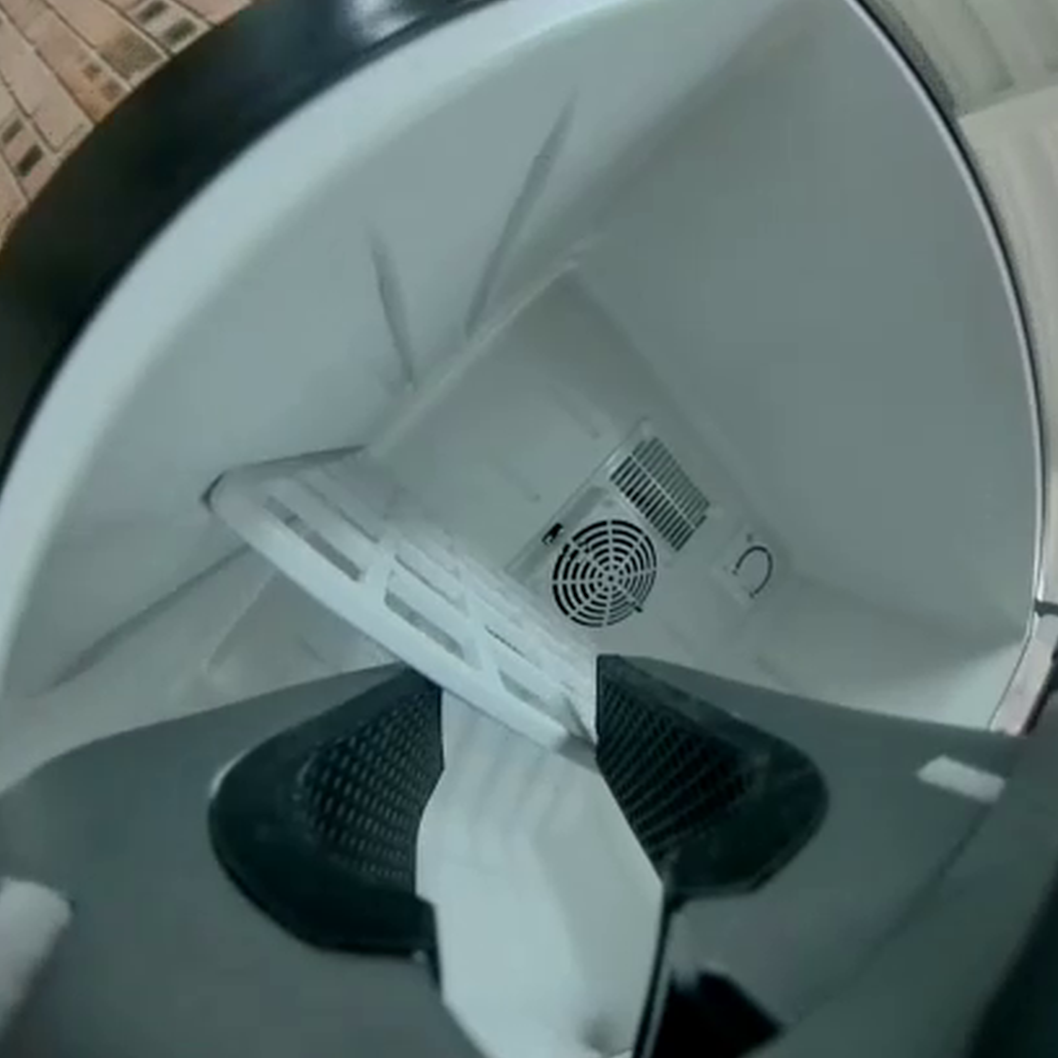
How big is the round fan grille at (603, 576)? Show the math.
Actual size ≈ 8.2 cm
Endpoints: (585, 627), (624, 520)
Size in the image = √((624 − 585)² + (627 − 520)²) = 114 px
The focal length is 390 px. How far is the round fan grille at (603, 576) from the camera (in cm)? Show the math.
Distance = focal length × actual size / size in the image = 390 × 8.2 / 114 = 28.1 cm
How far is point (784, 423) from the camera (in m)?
0.212
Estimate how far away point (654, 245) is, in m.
0.183
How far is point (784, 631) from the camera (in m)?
0.292
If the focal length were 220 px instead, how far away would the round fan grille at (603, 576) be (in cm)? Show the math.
Distance = focal length × actual size / size in the image = 220 × 8.2 / 114 = 15.8 cm
